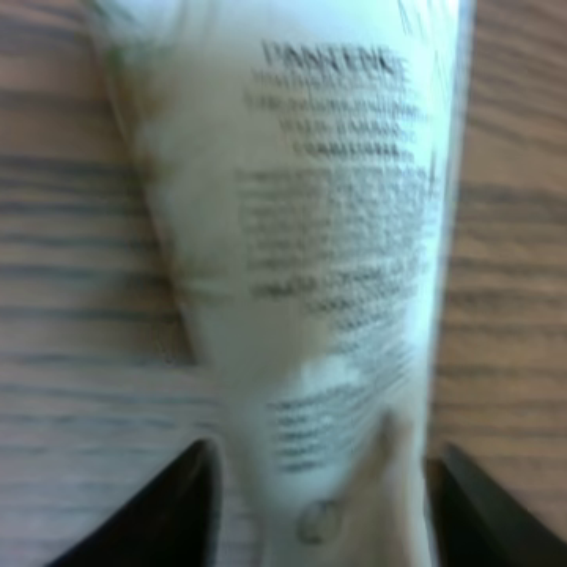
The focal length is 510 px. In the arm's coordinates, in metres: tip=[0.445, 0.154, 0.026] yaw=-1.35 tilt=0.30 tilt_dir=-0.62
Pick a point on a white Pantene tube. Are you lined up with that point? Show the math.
White Pantene tube: pixel (289, 96)
Where the gripper would land: (314, 452)
Gap right in the image ≈ -0.005 m
Gap up in the image ≈ 0.066 m
Image right, in the arm's axes = (cos(yaw), sin(yaw)) = (cos(-1.35), sin(-1.35)) = (0.219, -0.976)
Image up, in the arm's axes = (-sin(yaw), cos(yaw)) = (0.976, 0.219)
Move = gap right × image right + gap up × image up = -0.005 × (0.219, -0.976) + 0.066 × (0.976, 0.219) = (0.063, 0.019) m
Target = tip + move = (0.445, 0.154) + (0.063, 0.019) = (0.508, 0.173) m
Length of the move = √(0.063² + 0.019²) = 0.066 m
Lined up (within 0.02 m)? 0.066 ≥ 0.02, so no
